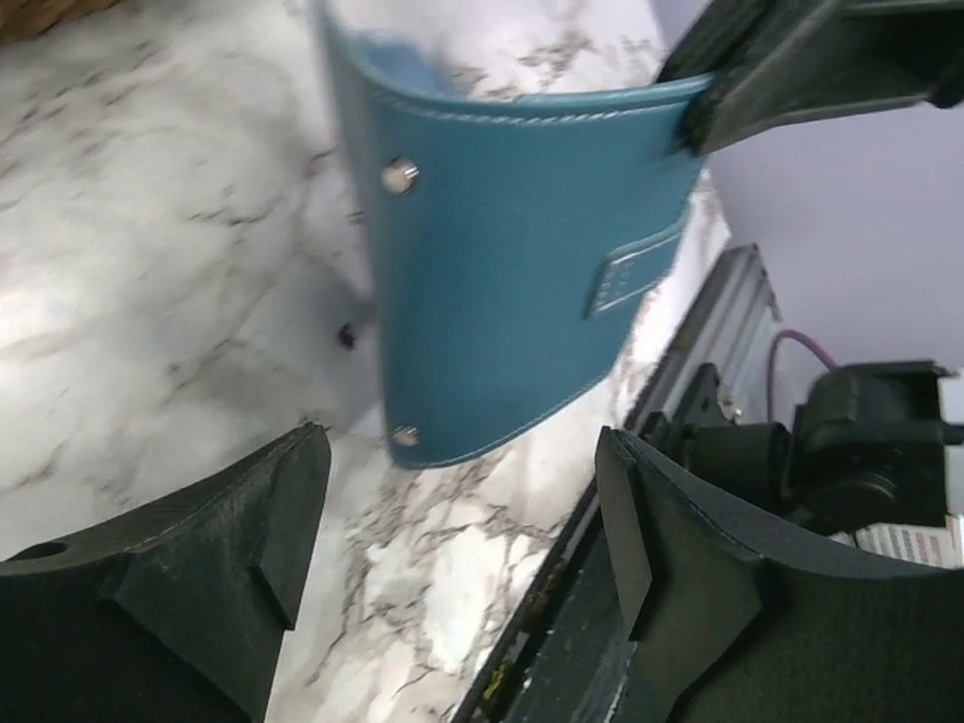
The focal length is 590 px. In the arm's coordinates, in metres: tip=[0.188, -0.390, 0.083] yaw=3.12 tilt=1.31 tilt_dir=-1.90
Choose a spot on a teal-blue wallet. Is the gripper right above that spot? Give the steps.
Teal-blue wallet: at (527, 217)
Going straight down, the gripper lands at: (418, 450)
Error right in the picture ~ -0.025 m (measured in the arm's xy plane; from this camera angle, the point appears right of the landing spot)
Error up in the picture ~ 0.036 m
Picture right, in the arm's axes = (cos(yaw), sin(yaw)) = (cos(3.12), sin(3.12)) = (-1.000, 0.022)
Picture up, in the arm's axes = (-sin(yaw), cos(yaw)) = (-0.022, -1.000)
Move = error right * picture right + error up * picture up = -0.025 * (-1.000, 0.022) + 0.036 * (-0.022, -1.000) = (0.024, -0.037) m
Goal = tip + move = (0.188, -0.390) + (0.024, -0.037) = (0.212, -0.427) m
Distance to move = sqrt(0.024**2 + (-0.037)**2) = 0.044 m
Lined up (within 0.02 m)? 0.044 >= 0.02, so no
